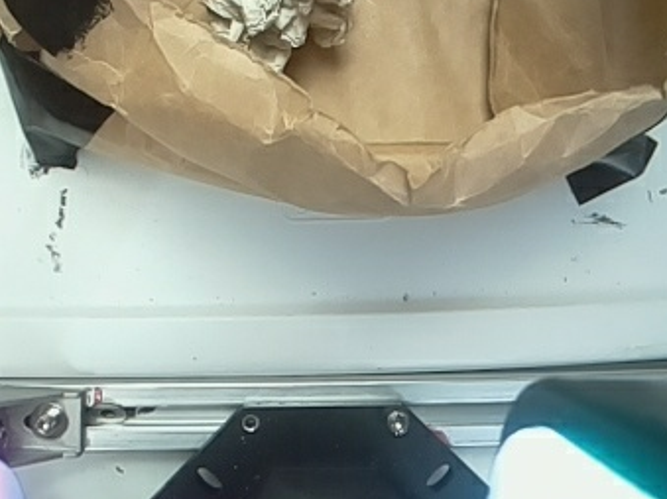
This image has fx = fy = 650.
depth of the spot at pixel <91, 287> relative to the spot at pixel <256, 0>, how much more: 4.5cm
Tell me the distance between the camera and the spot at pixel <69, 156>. 26.5cm
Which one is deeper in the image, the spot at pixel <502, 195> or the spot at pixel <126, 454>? the spot at pixel <126, 454>
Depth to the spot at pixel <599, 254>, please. 29.6cm
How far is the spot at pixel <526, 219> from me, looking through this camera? 29.2cm
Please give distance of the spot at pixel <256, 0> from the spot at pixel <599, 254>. 18.2cm
